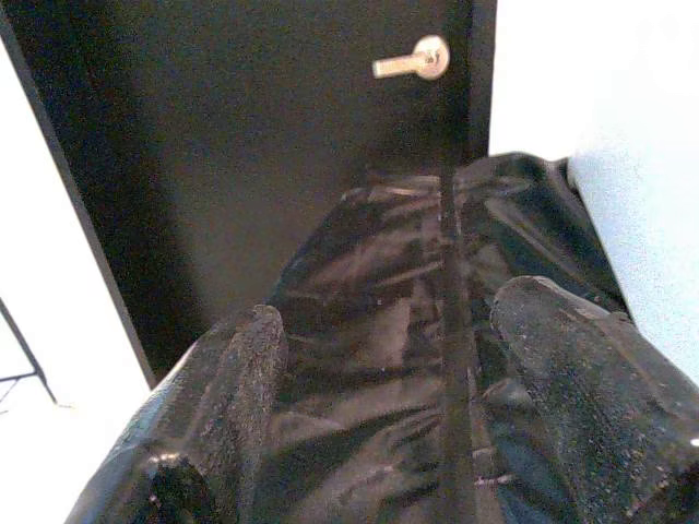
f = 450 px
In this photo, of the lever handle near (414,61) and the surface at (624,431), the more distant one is the lever handle near (414,61).
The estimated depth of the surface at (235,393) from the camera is 6.9 centimeters.
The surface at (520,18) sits 64.6 centimeters from the camera.
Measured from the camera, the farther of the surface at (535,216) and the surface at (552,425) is the surface at (535,216).
